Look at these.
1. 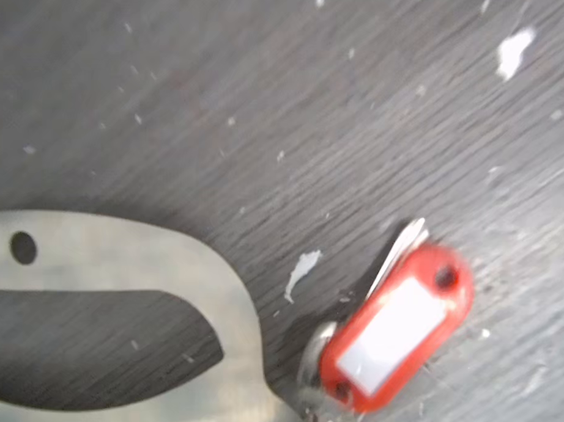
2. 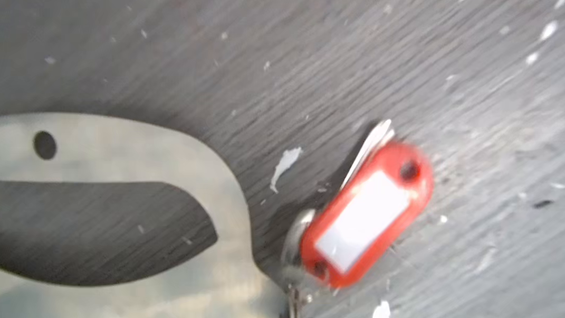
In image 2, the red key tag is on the right.
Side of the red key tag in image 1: right.
